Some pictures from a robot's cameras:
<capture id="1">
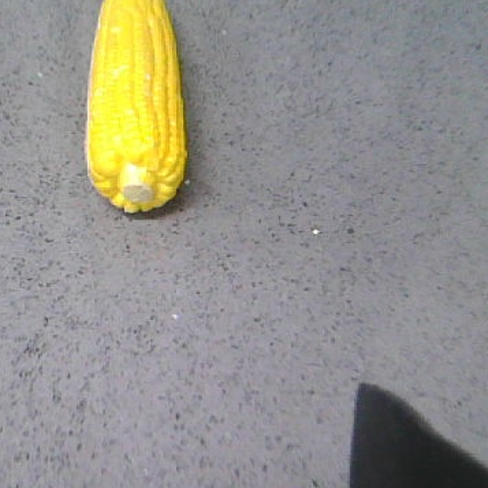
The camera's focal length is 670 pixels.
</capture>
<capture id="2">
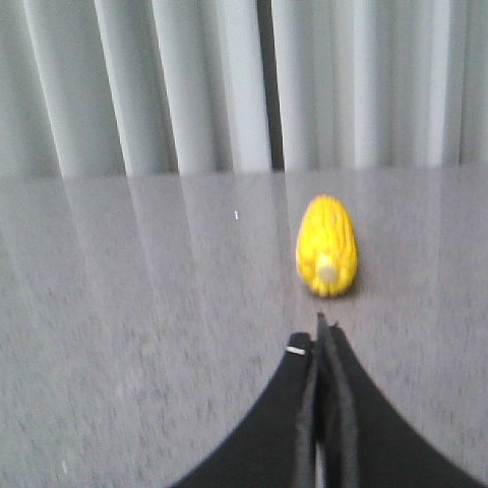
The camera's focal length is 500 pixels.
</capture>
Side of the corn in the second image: right.
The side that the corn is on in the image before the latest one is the left.
